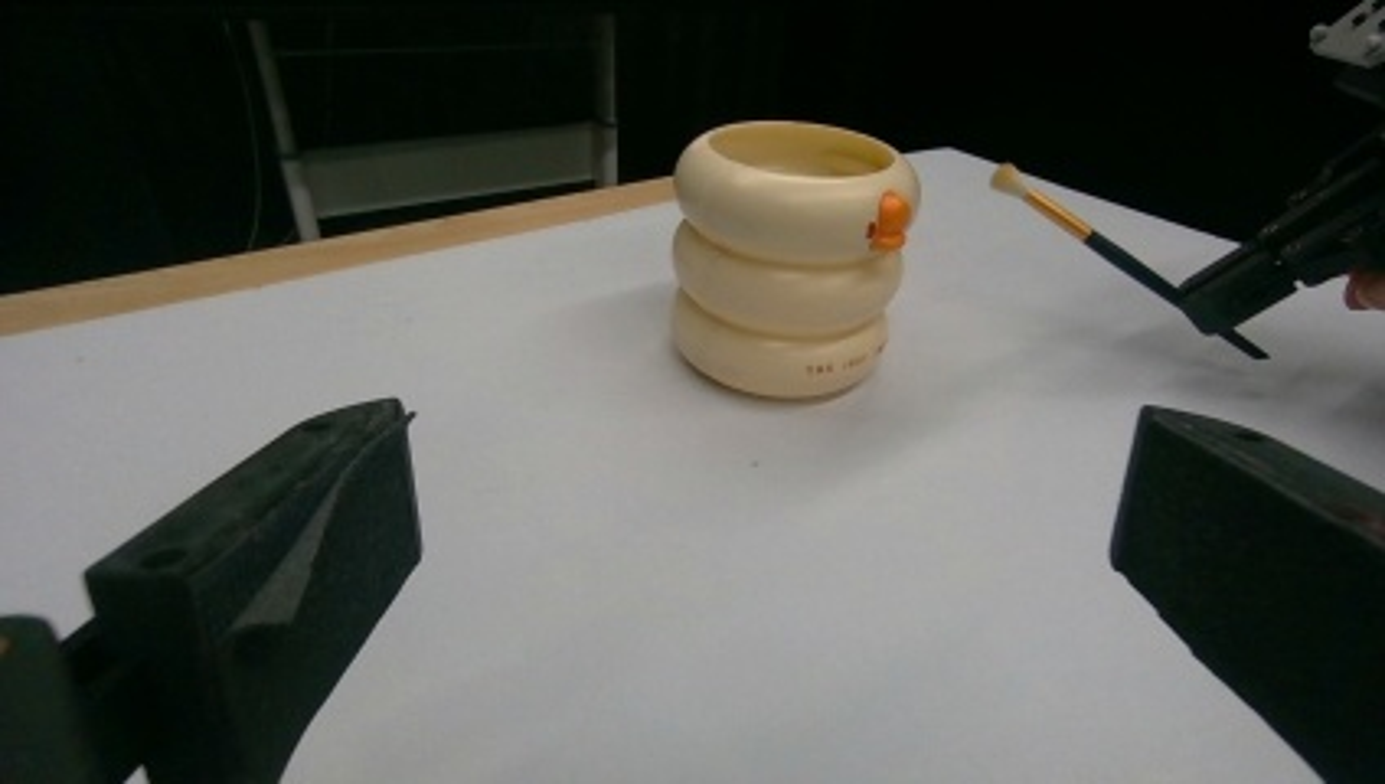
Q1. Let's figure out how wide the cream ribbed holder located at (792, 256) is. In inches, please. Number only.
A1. 3.8

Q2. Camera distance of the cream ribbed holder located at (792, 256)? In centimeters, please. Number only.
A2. 27.3

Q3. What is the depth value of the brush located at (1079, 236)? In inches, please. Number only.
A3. 13.3

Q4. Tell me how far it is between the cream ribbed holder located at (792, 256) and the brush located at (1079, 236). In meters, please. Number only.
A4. 0.163

